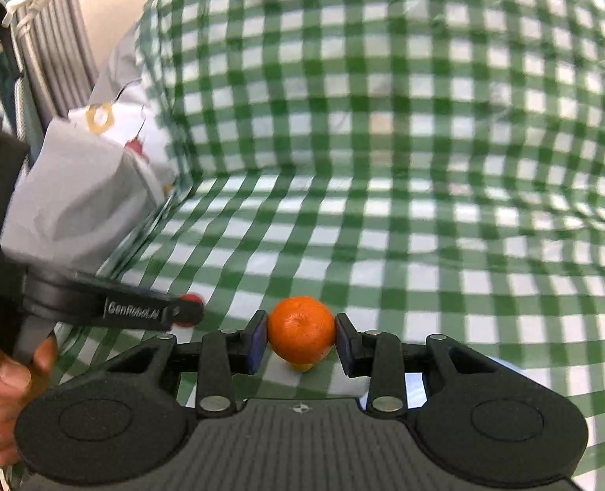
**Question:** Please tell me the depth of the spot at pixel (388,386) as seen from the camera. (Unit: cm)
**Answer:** 6.4

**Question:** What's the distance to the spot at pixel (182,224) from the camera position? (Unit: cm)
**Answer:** 43.8

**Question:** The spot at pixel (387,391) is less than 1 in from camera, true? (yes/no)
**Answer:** No.

